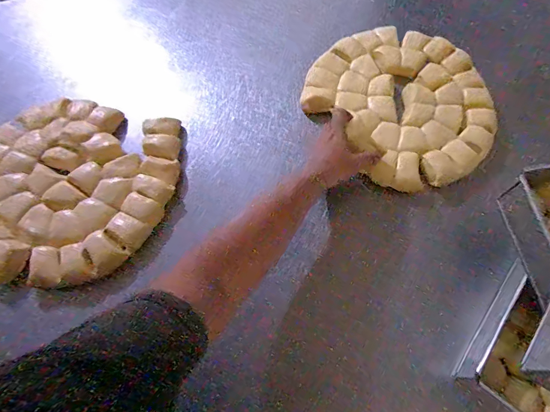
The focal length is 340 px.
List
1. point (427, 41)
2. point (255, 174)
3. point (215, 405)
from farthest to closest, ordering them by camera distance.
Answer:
1. point (427, 41)
2. point (255, 174)
3. point (215, 405)

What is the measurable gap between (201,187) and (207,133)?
0.099 meters

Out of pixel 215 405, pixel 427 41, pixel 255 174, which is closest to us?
pixel 215 405

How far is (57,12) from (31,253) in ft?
2.068

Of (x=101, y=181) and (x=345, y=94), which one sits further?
(x=345, y=94)

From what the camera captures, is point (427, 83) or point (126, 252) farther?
point (427, 83)

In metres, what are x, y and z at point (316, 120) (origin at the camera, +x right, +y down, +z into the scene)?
(0.070, -0.143, 0.560)

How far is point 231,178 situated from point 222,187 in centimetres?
2.0

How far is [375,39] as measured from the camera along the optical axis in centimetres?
60.6

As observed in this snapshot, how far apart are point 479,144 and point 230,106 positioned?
15.73 inches

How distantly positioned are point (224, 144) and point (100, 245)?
9.13 inches

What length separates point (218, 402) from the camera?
0.417 metres

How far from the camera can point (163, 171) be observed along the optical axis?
522mm

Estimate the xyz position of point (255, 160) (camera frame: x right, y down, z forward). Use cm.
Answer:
(-2.9, -7.3, 54.0)

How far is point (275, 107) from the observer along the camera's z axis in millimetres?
579

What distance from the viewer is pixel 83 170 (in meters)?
0.504

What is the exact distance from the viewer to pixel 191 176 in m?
0.526

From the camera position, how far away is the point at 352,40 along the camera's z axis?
1.988ft

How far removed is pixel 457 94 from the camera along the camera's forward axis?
541 millimetres

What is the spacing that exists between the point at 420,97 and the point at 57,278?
0.585m

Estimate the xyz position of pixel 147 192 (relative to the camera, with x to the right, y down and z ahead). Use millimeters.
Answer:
(-184, -20, 503)

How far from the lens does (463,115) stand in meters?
0.527
